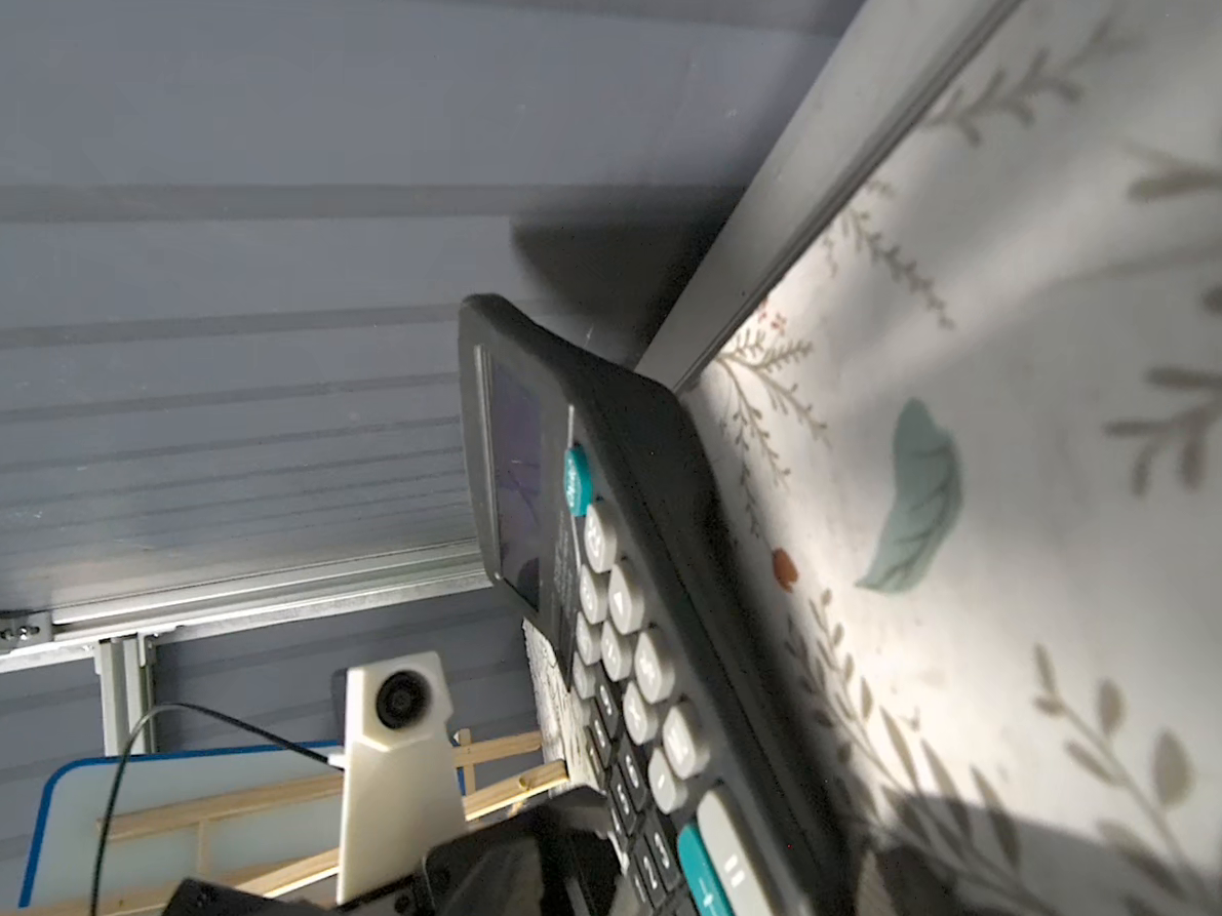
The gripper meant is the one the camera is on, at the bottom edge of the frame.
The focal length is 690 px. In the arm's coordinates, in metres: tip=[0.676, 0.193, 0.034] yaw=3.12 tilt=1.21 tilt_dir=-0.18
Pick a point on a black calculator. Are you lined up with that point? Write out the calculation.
Black calculator: pixel (680, 740)
Spot straight below the gripper: (769, 866)
Error right in the picture ≈ -0.018 m
Error up in the picture ≈ 0.009 m
Picture right, in the arm's axes = (cos(yaw), sin(yaw)) = (cos(3.12), sin(3.12)) = (-1.000, 0.022)
Picture up, in the arm's axes = (-sin(yaw), cos(yaw)) = (-0.022, -1.000)
Move = error right * picture right + error up * picture up = -0.018 * (-1.000, 0.022) + 0.009 * (-0.022, -1.000) = (0.018, -0.009) m
New position = tip + move = (0.676, 0.193) + (0.018, -0.009) = (0.694, 0.184) m
Distance to move = sqrt(0.018^2 + (-0.009)^2) = 0.02012 m
Lined up (within 0.02 m)? 0.02012 >= 0.02, so no
